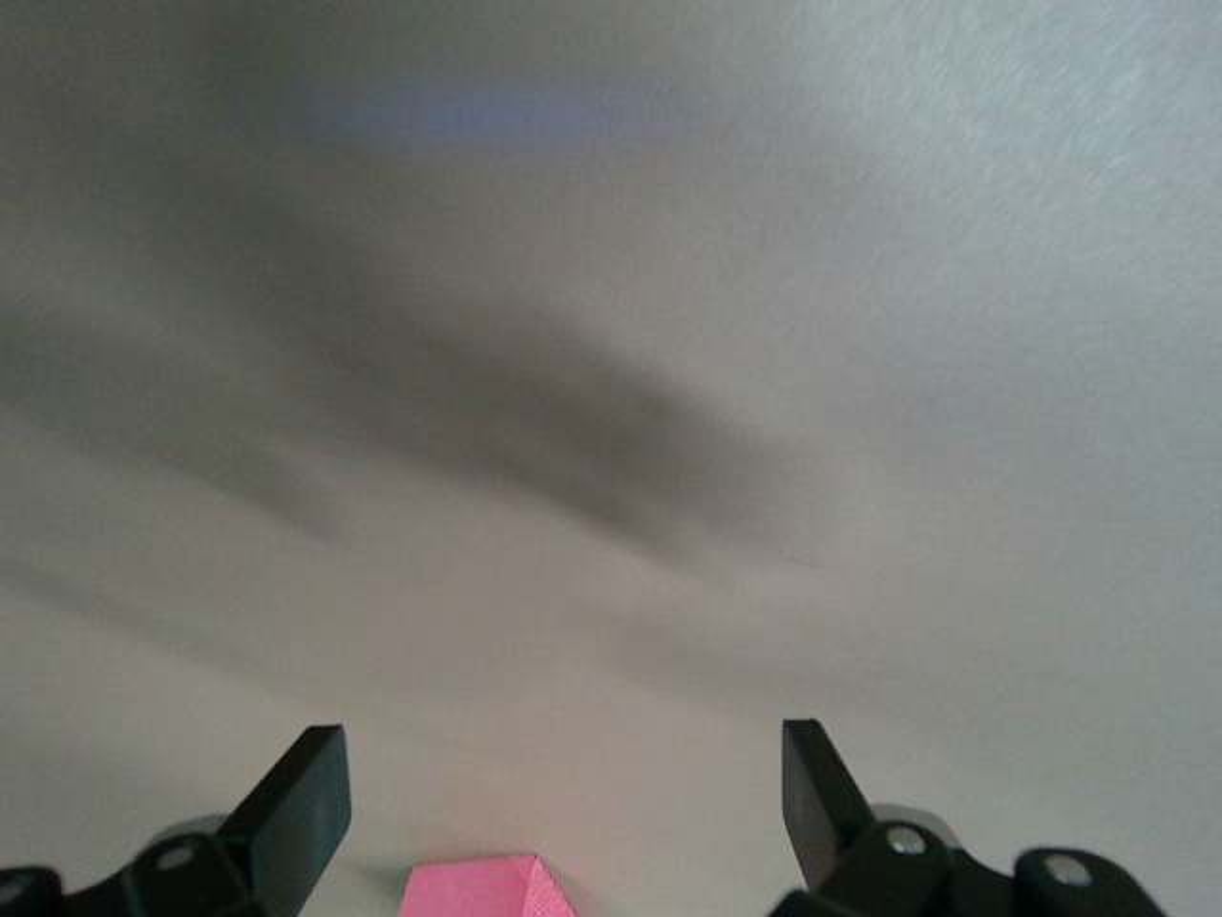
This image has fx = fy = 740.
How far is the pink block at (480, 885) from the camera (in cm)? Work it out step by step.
Actual size ≈ 6.3 cm
Opposite edges: (407, 885), (556, 885)
Size in the image = 556 - 407 = 149 px
Depth = focal length · actual size / size in the image = 740 · 6.3 / 149 = 31.3 cm
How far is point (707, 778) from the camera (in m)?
0.260
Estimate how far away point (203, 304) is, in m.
0.189
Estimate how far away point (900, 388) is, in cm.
17.8
